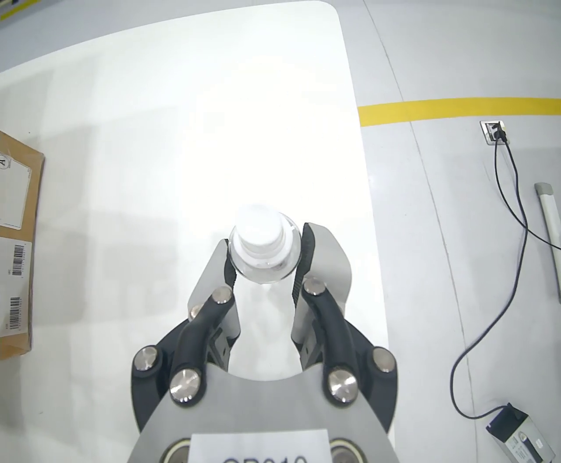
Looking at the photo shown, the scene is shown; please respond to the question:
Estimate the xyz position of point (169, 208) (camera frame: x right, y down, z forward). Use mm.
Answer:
(-112, -28, 219)

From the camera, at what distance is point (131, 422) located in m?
0.193

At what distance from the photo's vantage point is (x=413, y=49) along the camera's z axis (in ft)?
3.032

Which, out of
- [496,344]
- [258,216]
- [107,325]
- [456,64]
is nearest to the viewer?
[258,216]

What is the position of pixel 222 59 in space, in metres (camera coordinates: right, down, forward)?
(-0.066, -0.214, 0.242)

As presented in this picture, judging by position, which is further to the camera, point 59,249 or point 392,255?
point 392,255

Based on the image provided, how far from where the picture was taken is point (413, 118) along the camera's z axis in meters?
0.836

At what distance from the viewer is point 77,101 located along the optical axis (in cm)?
24.8

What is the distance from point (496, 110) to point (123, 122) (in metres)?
1.343

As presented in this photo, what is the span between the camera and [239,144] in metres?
0.224

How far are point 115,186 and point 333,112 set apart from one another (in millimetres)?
251

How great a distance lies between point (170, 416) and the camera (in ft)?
0.181

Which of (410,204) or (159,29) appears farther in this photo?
(410,204)

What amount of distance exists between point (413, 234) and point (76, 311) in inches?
34.74

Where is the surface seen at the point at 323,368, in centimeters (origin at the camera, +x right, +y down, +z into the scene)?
(1.3, 3.9, 6.2)

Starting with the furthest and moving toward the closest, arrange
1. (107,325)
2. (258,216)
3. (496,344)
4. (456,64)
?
(456,64) > (496,344) > (107,325) > (258,216)

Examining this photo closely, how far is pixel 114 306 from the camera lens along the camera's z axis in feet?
0.686

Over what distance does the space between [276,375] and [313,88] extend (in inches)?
11.67

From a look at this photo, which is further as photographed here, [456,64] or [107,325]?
[456,64]

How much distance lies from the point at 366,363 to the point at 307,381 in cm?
2.1

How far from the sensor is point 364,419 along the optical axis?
0.177 ft

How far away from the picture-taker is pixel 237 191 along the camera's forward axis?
8.54 inches

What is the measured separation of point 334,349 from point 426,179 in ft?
3.075
